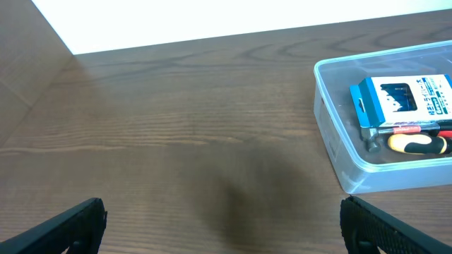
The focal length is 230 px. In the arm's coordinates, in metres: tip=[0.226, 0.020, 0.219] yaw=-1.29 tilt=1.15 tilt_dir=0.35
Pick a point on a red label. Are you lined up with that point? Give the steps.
Red label: pixel (407, 129)
Going straight down, the gripper lands: below the image
Offset right in the image ≈ 0.234 m
Offset up in the image ≈ 0.174 m
Image right, in the arm's axes = (cos(yaw), sin(yaw)) = (cos(-1.29), sin(-1.29)) = (0.277, -0.961)
Image up, in the arm's axes = (-sin(yaw), cos(yaw)) = (0.961, 0.277)
Move = offset right * image right + offset up * image up = 0.234 * (0.277, -0.961) + 0.174 * (0.961, 0.277) = (0.232, -0.177) m
Goal = tip + move = (0.226, 0.020) + (0.232, -0.177) = (0.458, -0.157) m
Distance to move = sqrt(0.232^2 + (-0.177)^2) = 0.292 m
Lined up (within 0.02 m)? 0.292 >= 0.02, so no
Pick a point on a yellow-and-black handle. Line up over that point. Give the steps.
Yellow-and-black handle: pixel (418, 144)
Going straight down, the gripper lands: below the image
Offset right in the image ≈ 0.235 m
Offset up in the image ≈ 0.146 m
Image right, in the arm's axes = (cos(yaw), sin(yaw)) = (cos(-1.29), sin(-1.29)) = (0.277, -0.961)
Image up, in the arm's axes = (-sin(yaw), cos(yaw)) = (0.961, 0.277)
Move = offset right * image right + offset up * image up = 0.235 * (0.277, -0.961) + 0.146 * (0.961, 0.277) = (0.205, -0.185) m
Goal = tip + move = (0.226, 0.020) + (0.205, -0.185) = (0.431, -0.165) m
Distance to move = sqrt(0.205^2 + (-0.185)^2) = 0.276 m
Already lined up (within 0.02 m)? 0.276 >= 0.02, so no
